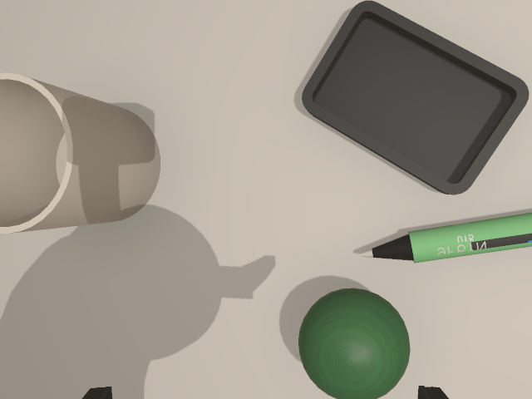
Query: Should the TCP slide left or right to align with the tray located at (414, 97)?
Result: right
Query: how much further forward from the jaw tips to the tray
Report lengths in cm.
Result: 16.6 centimeters
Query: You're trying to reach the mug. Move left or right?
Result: left
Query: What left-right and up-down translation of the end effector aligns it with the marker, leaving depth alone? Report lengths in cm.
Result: right by 10.0 centimeters, up by 0.1 centimeters
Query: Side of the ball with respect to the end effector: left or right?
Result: right
